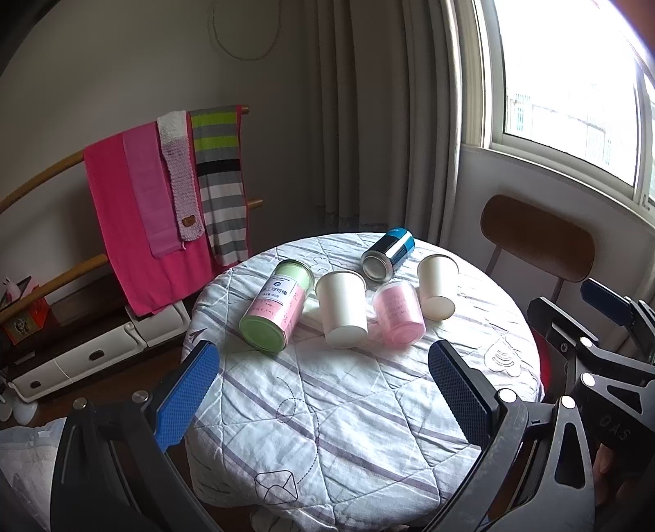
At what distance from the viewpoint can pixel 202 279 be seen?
1.078 metres

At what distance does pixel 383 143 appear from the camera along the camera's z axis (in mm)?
979

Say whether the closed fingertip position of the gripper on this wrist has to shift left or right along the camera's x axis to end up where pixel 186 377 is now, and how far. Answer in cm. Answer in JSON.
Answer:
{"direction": "left", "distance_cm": 5.0}

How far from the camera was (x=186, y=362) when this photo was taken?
85 millimetres

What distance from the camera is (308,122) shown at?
1346 millimetres

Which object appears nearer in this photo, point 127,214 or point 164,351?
point 127,214

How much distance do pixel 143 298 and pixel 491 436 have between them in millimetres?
1205

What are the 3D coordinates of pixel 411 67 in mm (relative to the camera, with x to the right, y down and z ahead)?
(330, -742, 660)

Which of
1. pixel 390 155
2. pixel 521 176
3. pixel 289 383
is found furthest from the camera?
pixel 390 155

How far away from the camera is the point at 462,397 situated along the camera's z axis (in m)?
0.072

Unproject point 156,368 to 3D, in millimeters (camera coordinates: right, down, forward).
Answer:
(-843, 504, 1019)

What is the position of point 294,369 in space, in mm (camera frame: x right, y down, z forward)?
(-33, 122, 289)

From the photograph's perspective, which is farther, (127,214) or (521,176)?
(127,214)

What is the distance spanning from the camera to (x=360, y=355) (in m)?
0.303

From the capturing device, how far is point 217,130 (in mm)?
882

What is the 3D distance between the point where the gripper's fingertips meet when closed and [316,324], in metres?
0.227

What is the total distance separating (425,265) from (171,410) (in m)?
0.377

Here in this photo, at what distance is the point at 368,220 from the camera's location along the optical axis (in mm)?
1231

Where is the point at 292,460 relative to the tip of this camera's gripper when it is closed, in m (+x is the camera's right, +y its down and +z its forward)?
(-0.027, 0.147, 0.058)

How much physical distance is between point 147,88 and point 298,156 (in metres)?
0.987

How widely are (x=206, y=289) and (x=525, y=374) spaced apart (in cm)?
54.4

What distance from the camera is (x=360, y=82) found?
887mm

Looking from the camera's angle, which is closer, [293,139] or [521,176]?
[521,176]

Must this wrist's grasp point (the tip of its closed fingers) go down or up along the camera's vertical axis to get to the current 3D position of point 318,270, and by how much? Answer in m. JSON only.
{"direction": "up", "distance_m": 0.034}

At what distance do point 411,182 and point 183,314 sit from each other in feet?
3.886

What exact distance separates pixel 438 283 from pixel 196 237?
0.964 m

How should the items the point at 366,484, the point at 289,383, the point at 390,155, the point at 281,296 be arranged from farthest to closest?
the point at 390,155
the point at 281,296
the point at 289,383
the point at 366,484
